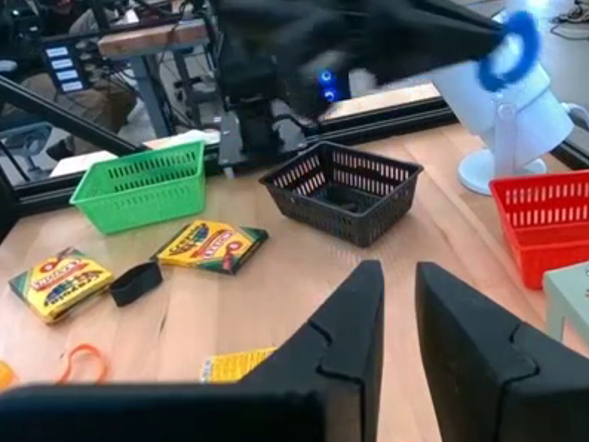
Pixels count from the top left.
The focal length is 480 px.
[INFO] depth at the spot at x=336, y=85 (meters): 0.281
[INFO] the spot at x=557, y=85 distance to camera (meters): 2.813
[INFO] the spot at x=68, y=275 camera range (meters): 0.546
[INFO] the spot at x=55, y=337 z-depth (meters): 0.488
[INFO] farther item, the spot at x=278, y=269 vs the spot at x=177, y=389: spot at x=278, y=269
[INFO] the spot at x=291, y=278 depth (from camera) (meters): 0.486
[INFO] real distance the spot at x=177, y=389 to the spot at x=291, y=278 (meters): 0.451
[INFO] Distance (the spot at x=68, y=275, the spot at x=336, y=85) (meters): 0.396
